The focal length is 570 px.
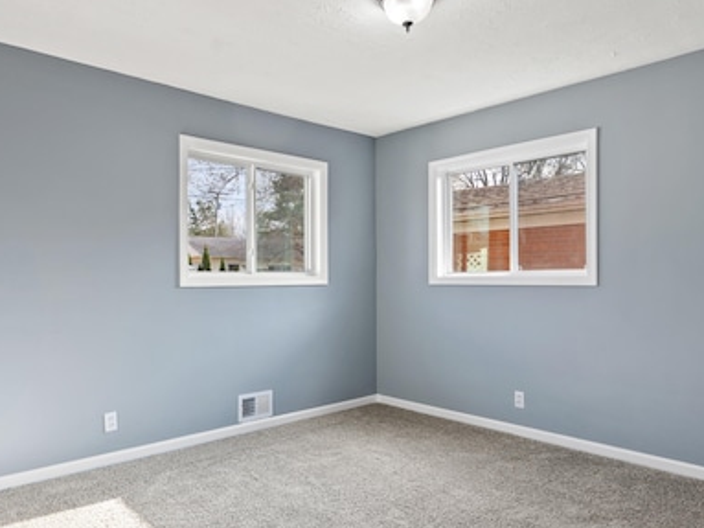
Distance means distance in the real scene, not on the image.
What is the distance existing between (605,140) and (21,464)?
4.13 m

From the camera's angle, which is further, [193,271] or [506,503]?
[193,271]

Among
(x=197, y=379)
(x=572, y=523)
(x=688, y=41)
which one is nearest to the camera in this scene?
(x=572, y=523)

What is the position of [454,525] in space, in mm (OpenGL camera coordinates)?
(493, -1266, -2707)

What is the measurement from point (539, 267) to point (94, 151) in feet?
10.4

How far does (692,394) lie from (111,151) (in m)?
3.85

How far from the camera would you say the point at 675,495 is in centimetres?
310

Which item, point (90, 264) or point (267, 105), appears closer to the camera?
point (90, 264)

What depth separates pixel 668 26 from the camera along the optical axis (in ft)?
10.3

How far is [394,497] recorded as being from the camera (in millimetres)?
3041

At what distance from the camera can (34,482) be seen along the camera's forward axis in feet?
10.3

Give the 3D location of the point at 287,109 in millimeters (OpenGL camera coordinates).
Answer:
(-516, 1206, -4483)

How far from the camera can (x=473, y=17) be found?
9.78 ft

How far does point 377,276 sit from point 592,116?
2.25 metres

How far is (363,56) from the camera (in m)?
3.46

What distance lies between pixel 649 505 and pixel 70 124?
389 cm

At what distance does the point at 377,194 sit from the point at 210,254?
1819 mm

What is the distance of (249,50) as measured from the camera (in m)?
3.33

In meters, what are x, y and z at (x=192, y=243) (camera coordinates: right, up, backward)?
(-1.17, 0.14, -4.07)

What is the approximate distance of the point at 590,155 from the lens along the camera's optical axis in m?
3.91

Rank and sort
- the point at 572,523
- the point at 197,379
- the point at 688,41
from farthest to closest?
the point at 197,379
the point at 688,41
the point at 572,523

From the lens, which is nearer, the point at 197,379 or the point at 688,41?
the point at 688,41

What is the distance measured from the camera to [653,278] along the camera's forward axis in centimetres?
362
